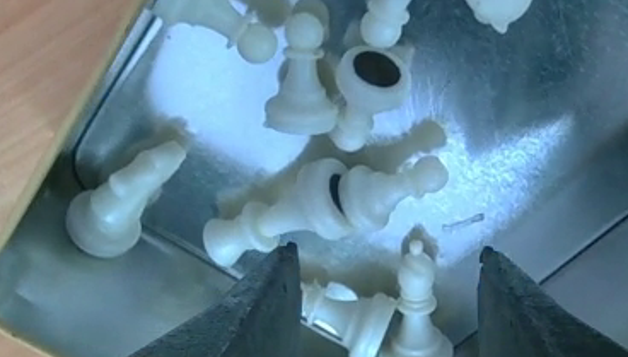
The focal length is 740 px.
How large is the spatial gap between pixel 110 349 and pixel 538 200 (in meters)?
0.10

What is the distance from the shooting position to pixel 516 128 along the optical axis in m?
0.17

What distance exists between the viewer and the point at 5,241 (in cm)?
14.9

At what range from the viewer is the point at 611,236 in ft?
0.57

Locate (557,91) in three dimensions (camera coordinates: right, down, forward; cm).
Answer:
(5.4, -1.9, 15.8)

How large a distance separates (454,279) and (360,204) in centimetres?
4.0

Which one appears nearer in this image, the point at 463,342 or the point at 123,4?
the point at 123,4

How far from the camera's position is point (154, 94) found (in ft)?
0.58

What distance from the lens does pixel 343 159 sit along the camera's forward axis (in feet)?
0.59

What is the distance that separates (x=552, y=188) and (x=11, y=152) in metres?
0.14

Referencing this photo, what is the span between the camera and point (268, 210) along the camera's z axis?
0.19 metres

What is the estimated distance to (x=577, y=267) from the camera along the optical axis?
0.18 m

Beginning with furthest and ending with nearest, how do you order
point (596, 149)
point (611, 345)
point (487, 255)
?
1. point (596, 149)
2. point (487, 255)
3. point (611, 345)

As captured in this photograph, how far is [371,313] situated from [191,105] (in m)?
0.07

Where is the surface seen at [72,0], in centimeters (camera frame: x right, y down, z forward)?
(-5.2, -3.9, 16.8)

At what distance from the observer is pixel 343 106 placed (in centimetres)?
16.8

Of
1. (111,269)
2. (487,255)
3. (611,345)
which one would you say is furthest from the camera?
(111,269)

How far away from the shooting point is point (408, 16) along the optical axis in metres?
0.15

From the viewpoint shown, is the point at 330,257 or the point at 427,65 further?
the point at 330,257

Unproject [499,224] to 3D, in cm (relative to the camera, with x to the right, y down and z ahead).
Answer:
(4.7, 1.2, 18.1)

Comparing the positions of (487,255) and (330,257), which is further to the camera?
(330,257)

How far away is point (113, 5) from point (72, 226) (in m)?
0.05
